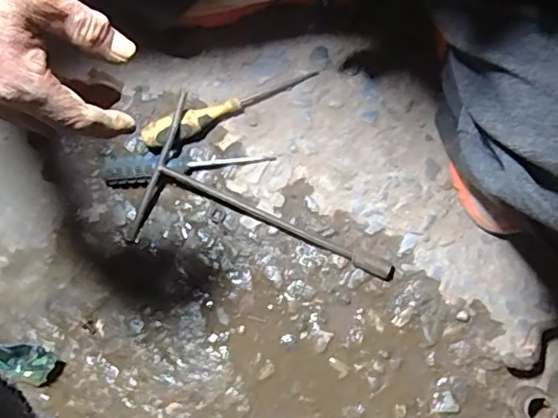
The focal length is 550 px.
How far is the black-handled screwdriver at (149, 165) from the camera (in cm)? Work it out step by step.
Edges: (102, 176), (274, 156)
True span across the view ≈ 19.8 cm
Apparent span = sqrt((274 - 102)^2 + (176 - 156)^2) = 173 px
Depth = focal length * true span / apparent span = 550 * 19.8 / 173 = 62.9 cm
